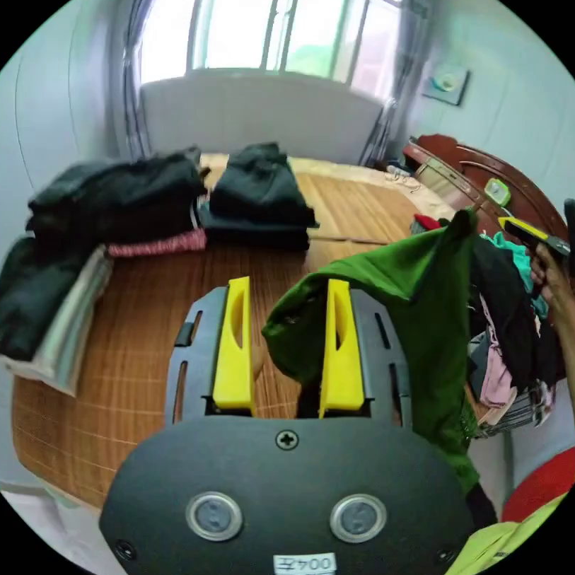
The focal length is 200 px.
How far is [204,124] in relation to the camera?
4.740 feet

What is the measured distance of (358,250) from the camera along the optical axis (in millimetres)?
621

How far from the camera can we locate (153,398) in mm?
252

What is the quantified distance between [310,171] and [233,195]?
2.794ft

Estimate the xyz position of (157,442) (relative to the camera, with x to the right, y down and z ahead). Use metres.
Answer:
(-0.038, 0.046, 0.040)

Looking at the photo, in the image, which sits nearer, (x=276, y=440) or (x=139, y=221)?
(x=276, y=440)

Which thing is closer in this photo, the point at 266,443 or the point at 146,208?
the point at 266,443

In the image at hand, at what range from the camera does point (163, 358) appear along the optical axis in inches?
11.78

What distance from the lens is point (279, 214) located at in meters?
0.38

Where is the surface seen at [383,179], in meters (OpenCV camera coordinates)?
(0.738, -0.827, 1.289)

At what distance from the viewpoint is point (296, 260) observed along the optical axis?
51.5 cm

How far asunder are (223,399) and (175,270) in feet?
1.45

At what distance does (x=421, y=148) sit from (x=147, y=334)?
2451 millimetres

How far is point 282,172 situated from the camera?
41.8 centimetres

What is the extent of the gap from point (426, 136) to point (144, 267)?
2.54 metres

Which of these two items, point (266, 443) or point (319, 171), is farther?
point (319, 171)

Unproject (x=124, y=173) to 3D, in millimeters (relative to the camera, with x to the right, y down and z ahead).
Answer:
(-390, -270, 330)

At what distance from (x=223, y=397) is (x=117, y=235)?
0.44 meters

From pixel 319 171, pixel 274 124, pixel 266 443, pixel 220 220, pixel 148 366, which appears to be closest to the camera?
pixel 266 443

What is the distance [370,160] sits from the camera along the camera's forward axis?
6.714 feet

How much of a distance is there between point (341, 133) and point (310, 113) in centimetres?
44.2

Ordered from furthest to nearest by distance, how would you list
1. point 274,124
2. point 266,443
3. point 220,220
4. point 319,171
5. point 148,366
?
1. point 274,124
2. point 319,171
3. point 220,220
4. point 148,366
5. point 266,443

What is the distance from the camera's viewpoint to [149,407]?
9.41 inches
